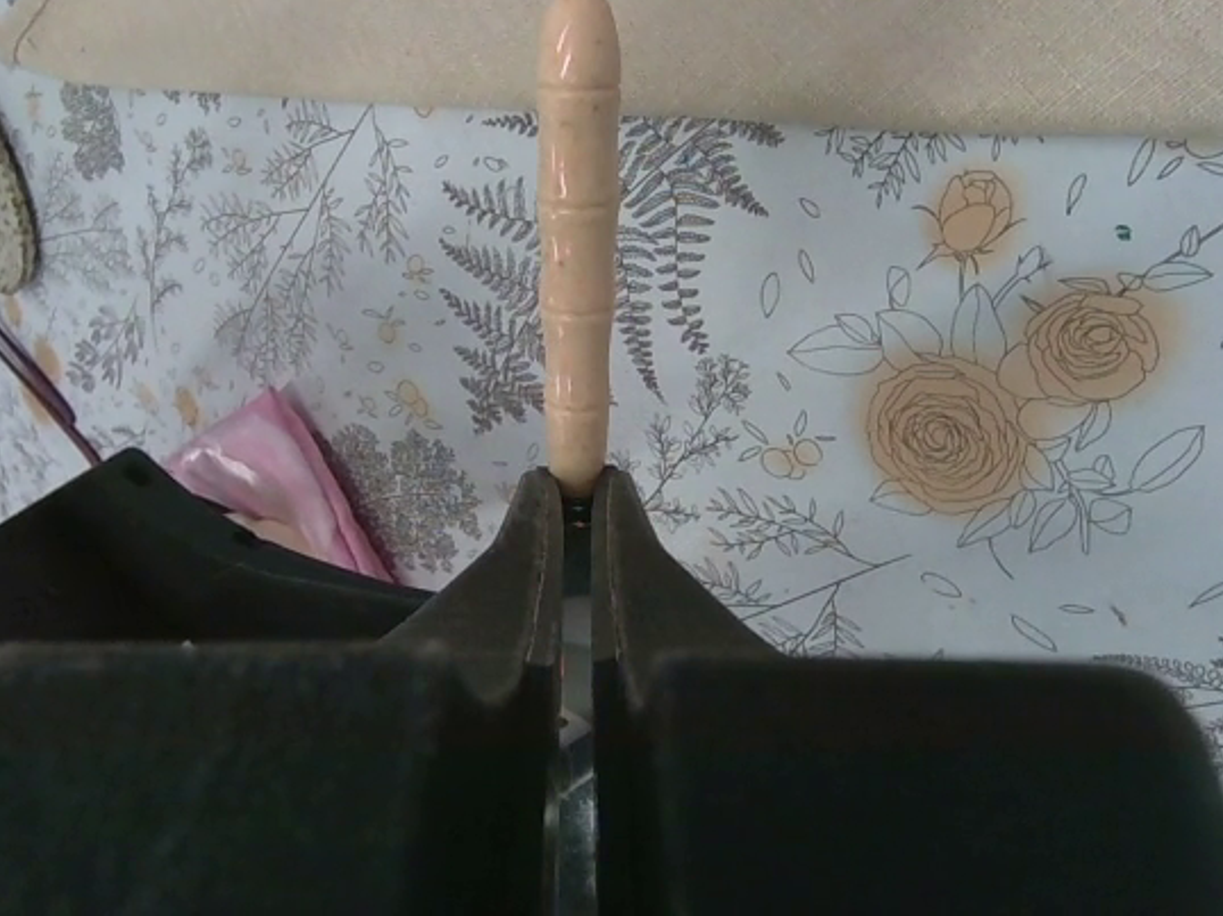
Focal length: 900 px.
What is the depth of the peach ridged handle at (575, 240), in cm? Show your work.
Physical span ≈ 1.0 cm
Edges: (539, 240), (614, 240)
Span in the image = 614 - 539 = 75 px
Depth = focal length × physical span / span in the image = 900 × 1.0 / 75 = 12.0 cm
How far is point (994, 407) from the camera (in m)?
0.217
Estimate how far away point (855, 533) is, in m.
0.250
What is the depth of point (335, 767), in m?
0.032
